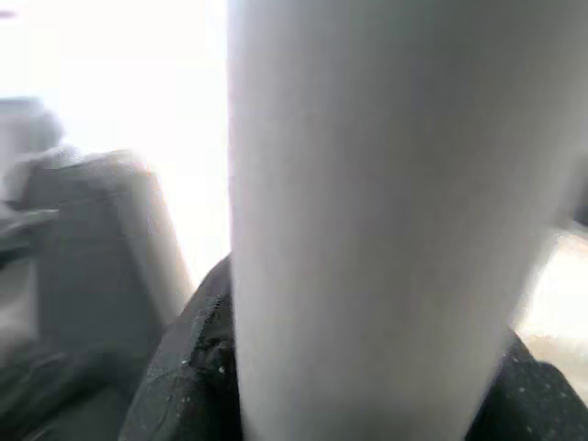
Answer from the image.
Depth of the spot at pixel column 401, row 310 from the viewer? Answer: 5.3 cm.
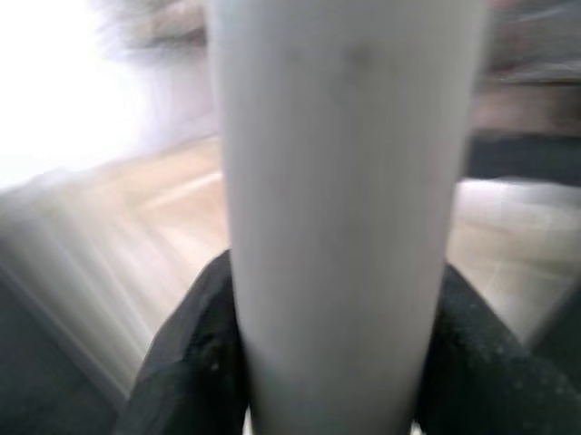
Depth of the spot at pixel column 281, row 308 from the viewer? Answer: 5.5 cm.
